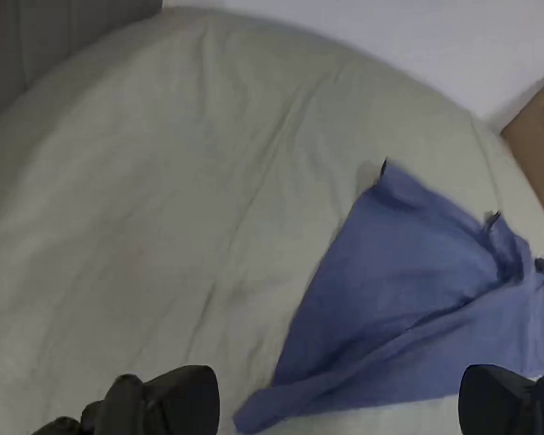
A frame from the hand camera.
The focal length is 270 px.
- What distance is the point at column 268, row 82 from the camera at, in centimetres? Roughly is fine. Use a full sentence.
- The depth of the point at column 268, row 82 is 48cm.
- What distance is the point at column 373, row 232 from the camera at, in centimetres? Roughly is fine. Use a full sentence.
- The depth of the point at column 373, row 232 is 32cm.
- What distance is the point at column 529, row 163 from the camera at, in centimetres? Roughly is fine. Use a full sentence.
- The depth of the point at column 529, row 163 is 70cm.
- What distance is the point at column 378, row 65 from the camera at, in centimetres? Roughly is fine. Use a full sentence.
- The depth of the point at column 378, row 65 is 77cm.
- What distance is the point at column 490, row 357 from the camera at, in centimetres? Roughly is fine. Use a full sentence.
- The depth of the point at column 490, row 357 is 23cm.
